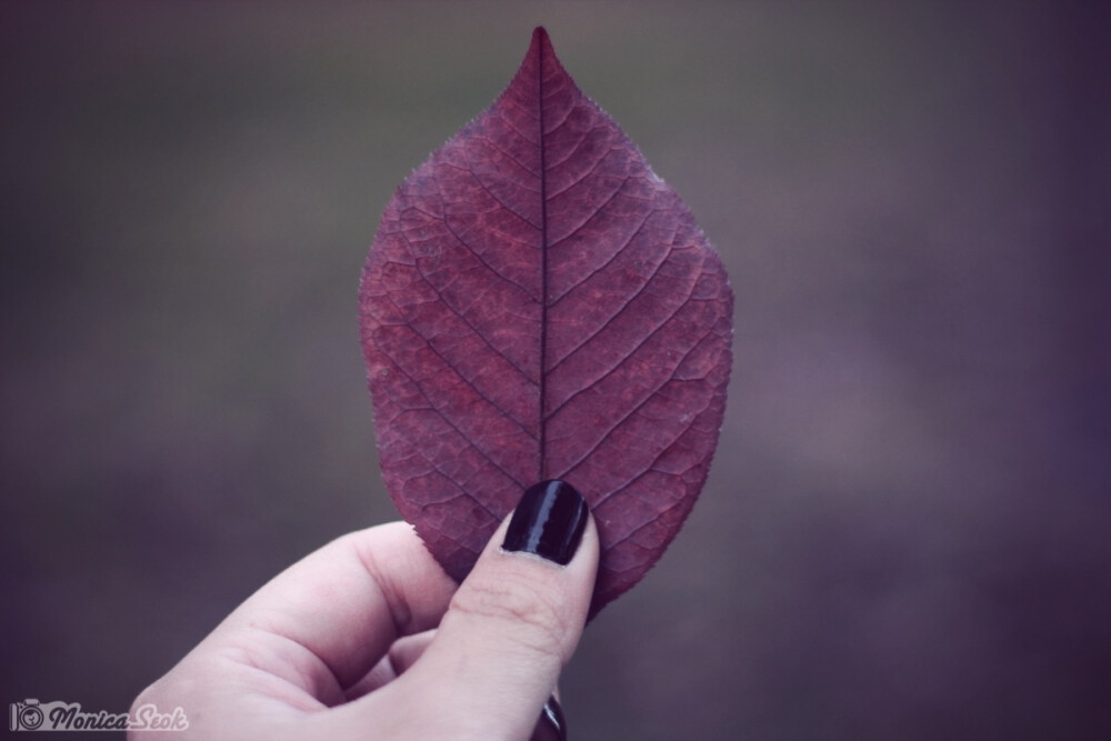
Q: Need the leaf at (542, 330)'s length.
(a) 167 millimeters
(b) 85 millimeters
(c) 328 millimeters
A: b
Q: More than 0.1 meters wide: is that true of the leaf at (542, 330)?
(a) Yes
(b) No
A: b
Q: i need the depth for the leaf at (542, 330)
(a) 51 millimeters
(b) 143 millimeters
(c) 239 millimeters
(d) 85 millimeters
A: b
